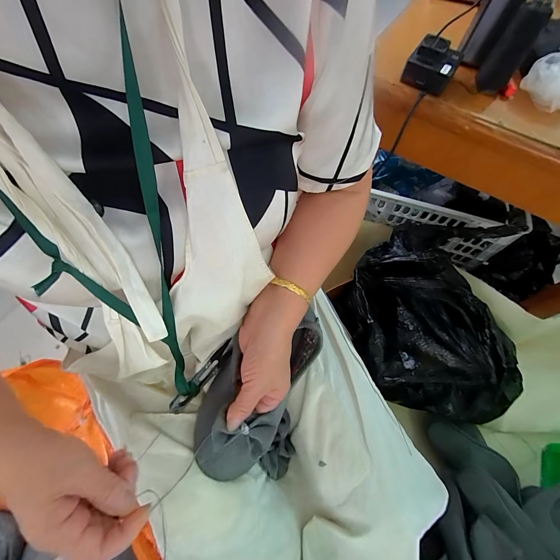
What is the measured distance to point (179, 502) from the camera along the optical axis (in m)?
0.307

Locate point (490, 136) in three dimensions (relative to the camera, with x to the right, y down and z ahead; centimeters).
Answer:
(32.1, -21.9, 44.0)

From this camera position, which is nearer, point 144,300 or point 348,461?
point 144,300

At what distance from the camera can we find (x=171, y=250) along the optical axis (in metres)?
0.218

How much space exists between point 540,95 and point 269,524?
2.348ft

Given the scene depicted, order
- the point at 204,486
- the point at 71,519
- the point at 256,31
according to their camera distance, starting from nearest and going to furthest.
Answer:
1. the point at 256,31
2. the point at 71,519
3. the point at 204,486

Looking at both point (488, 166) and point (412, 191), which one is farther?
point (412, 191)

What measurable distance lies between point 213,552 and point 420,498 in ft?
0.770

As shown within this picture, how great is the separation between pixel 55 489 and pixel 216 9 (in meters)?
0.340

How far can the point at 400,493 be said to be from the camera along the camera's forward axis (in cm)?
32.4

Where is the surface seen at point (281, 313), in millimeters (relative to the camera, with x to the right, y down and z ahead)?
(2, 36, 308)

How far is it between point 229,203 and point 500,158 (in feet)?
1.481

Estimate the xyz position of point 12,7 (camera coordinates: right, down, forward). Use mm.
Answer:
(-107, -109, 115)

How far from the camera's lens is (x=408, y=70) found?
452 millimetres

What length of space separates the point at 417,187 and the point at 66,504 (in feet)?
3.000

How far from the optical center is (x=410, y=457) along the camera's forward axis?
36.1 centimetres

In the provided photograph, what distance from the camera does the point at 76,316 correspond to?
270 mm

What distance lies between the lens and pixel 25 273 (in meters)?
0.194

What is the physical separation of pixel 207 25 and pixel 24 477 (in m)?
0.330

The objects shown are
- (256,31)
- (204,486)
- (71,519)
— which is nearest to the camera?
(256,31)

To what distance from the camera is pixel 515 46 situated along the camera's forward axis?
425 mm

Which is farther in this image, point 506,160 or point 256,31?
point 506,160

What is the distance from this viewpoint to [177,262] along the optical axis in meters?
0.227
